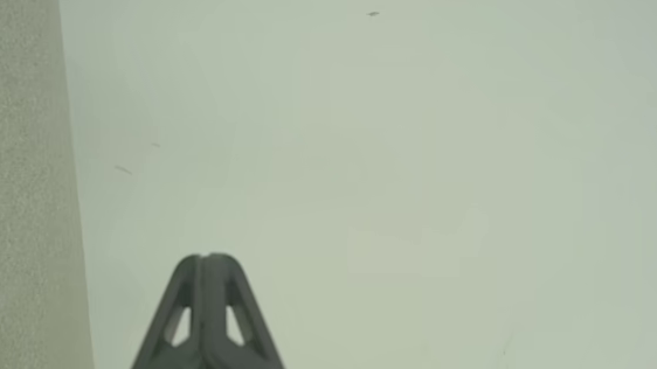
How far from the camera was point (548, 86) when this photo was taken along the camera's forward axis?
57.6 cm

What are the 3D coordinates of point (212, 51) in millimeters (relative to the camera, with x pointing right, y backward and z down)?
(-112, -543, -128)

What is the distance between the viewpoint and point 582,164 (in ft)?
1.984

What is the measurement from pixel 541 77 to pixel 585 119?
0.190 ft

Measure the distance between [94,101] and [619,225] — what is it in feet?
1.764

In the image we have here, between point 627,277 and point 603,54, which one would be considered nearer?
point 603,54

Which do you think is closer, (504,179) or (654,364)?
(504,179)

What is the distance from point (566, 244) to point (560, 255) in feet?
0.042

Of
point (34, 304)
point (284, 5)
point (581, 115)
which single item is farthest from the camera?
point (581, 115)

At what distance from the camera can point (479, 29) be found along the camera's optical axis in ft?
1.822

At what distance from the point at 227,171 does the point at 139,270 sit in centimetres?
17.0

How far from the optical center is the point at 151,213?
0.617 m

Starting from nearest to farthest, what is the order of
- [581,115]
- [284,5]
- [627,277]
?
1. [284,5]
2. [581,115]
3. [627,277]

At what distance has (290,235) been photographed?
0.612 metres

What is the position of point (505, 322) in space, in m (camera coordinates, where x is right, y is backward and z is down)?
(0.186, -0.670, 0.151)

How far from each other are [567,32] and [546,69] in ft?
0.114

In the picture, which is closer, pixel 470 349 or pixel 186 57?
pixel 186 57

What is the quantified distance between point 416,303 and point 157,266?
0.965 ft

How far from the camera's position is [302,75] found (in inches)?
22.11

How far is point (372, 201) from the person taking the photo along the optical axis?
601 mm

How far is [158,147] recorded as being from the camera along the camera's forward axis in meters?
0.582

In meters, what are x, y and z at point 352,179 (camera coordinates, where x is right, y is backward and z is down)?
(0.021, -0.594, -0.005)

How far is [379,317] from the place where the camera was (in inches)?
25.78
